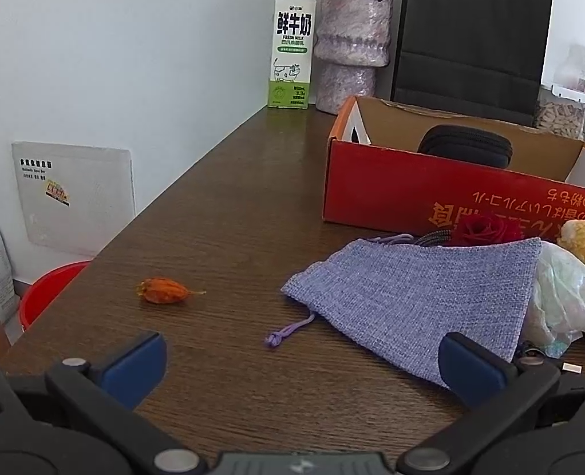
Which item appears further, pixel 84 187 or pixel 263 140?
pixel 84 187

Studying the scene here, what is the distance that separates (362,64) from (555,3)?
1.423 feet

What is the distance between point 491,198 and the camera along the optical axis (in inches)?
12.15

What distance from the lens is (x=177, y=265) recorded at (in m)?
0.29

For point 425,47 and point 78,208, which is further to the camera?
point 78,208

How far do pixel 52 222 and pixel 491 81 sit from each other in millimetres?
1160

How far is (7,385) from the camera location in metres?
0.07

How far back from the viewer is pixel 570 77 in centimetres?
68.7

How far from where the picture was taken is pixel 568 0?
61.6cm

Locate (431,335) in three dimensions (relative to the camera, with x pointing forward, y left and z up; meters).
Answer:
(0.225, -0.077, -0.055)

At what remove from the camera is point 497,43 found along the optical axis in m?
0.61

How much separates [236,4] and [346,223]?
0.63m

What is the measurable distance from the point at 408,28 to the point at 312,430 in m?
0.65

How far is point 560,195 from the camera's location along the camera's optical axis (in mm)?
293

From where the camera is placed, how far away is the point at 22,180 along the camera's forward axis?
105.9cm

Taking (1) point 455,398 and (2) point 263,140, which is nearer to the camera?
(1) point 455,398

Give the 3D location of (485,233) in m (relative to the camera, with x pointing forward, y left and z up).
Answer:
(0.270, -0.131, 0.002)

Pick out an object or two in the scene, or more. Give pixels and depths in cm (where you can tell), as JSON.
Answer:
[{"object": "red cardboard box", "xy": [479, 206]}, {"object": "purple cloth pouch", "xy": [416, 289], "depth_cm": 25.8}, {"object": "black paper bag", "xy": [470, 37], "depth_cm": 61.5}, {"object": "black case", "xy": [465, 146], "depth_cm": 29.4}, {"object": "small orange dried fruit", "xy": [161, 292], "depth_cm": 24.6}, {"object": "milk carton", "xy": [293, 46], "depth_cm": 69.2}]
